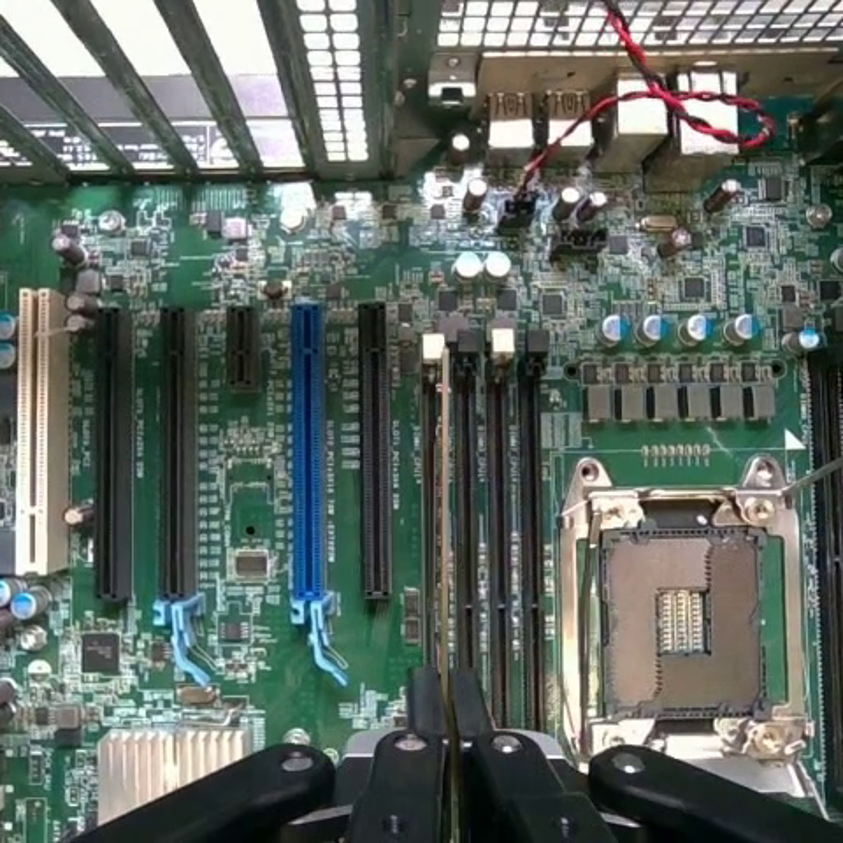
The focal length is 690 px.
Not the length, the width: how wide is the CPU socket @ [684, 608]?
~7.8 cm
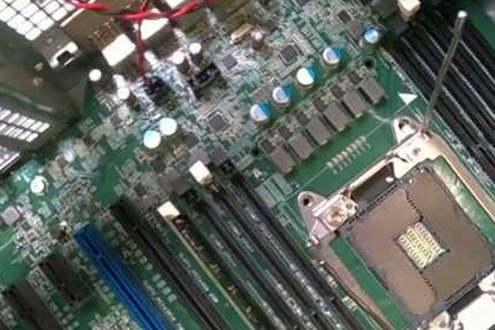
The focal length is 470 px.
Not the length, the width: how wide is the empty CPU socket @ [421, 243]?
~4.9 cm
